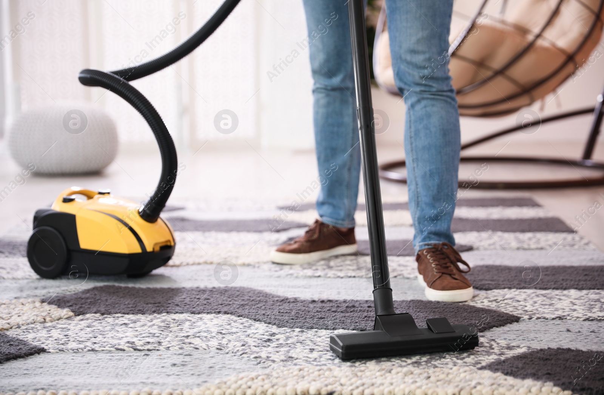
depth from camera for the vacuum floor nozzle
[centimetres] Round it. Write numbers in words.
One hundred forty-five centimetres.
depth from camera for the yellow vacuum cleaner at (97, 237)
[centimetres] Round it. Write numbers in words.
One hundred eighty-one centimetres.
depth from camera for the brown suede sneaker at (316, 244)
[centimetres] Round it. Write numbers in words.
Two hundred three centimetres.
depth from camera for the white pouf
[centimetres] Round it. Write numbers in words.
Three hundred thirty-four centimetres.
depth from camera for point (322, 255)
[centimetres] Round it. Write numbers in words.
Two hundred four centimetres.
